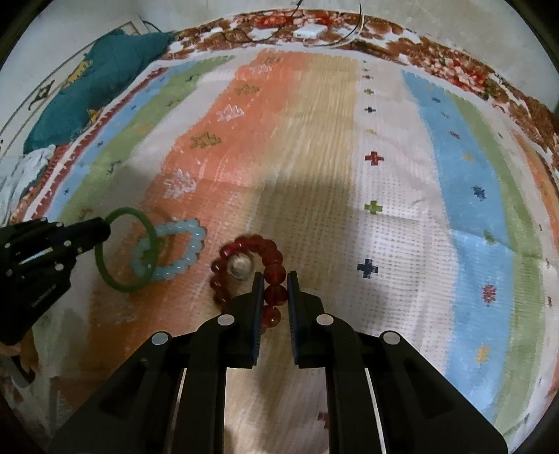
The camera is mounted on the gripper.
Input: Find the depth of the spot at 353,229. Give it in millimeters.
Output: 167 mm
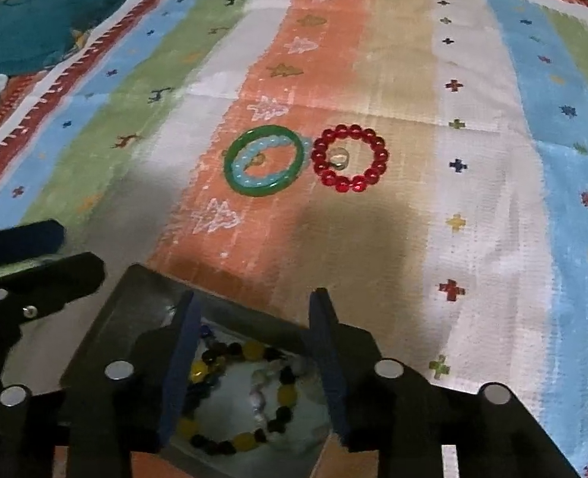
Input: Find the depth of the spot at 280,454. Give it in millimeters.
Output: 194 mm
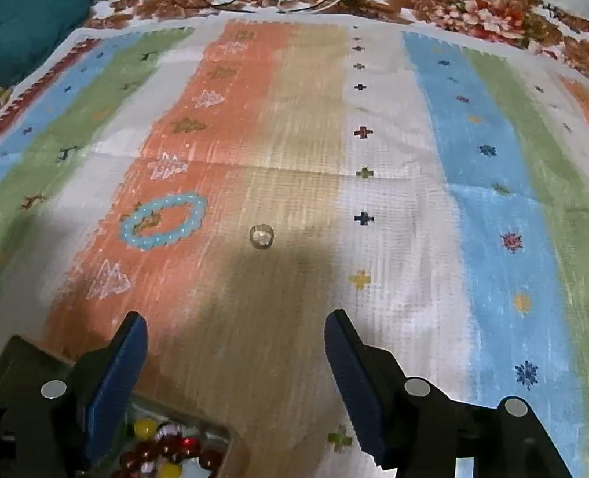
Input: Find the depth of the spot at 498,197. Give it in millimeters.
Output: 306 mm
